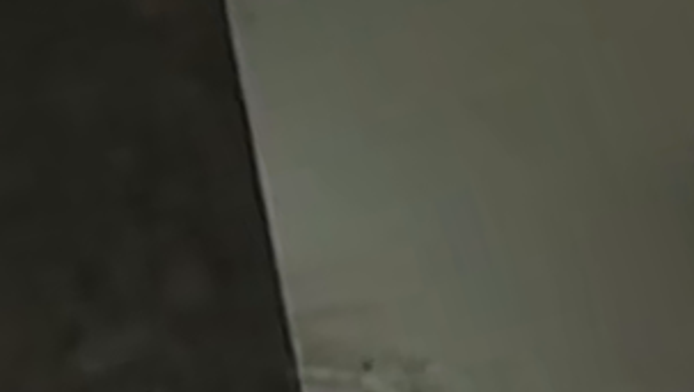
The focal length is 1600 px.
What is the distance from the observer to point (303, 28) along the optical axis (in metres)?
0.69

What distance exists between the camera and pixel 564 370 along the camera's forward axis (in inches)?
21.15

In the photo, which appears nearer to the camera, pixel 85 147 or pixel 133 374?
pixel 133 374

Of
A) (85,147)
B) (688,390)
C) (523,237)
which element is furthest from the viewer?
(85,147)

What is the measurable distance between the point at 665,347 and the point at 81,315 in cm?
20.6

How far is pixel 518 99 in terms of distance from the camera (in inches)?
25.14

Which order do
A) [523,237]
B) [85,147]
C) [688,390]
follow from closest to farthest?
[688,390]
[523,237]
[85,147]

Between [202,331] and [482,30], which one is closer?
[202,331]

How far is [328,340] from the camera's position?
547 mm

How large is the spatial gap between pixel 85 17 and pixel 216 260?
18.3 cm

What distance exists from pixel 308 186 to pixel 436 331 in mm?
84

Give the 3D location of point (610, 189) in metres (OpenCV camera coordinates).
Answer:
(0.098, -0.003, 0.596)

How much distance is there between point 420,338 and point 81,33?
0.24 metres

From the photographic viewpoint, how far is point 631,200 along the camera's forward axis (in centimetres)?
58.9

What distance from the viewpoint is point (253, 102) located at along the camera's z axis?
0.64 m

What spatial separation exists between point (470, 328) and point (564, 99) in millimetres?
127

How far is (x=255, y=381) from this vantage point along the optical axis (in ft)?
1.80

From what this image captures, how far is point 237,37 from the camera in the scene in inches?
26.76

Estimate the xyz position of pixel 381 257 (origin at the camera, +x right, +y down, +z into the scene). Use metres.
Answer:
(0.012, 0.022, 0.573)

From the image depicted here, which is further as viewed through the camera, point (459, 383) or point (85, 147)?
point (85, 147)

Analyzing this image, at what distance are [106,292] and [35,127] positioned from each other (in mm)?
107

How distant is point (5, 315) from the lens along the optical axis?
577mm

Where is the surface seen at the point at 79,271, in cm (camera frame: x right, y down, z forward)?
(-9.8, 2.8, 59.1)
